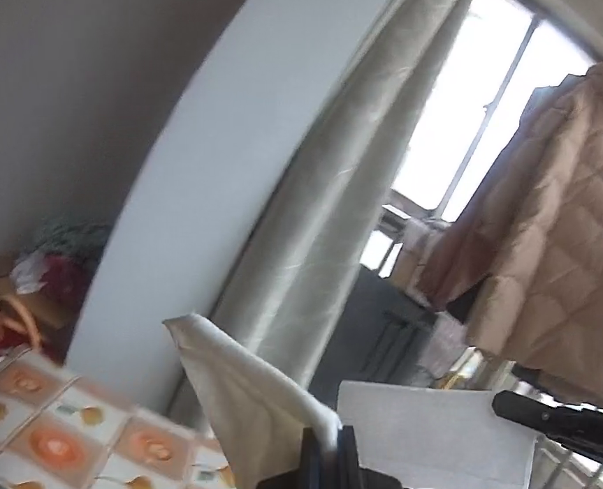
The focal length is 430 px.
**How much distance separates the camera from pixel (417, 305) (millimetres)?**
It's 1011 mm away.

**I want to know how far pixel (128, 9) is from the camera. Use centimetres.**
It's 142.6 cm away.

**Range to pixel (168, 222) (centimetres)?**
89.4 cm, roughly.

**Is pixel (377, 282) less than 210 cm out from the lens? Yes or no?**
yes

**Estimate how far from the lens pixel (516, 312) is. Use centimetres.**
Around 90.3 cm.

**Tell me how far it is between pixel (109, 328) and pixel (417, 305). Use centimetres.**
Around 72.9 cm.

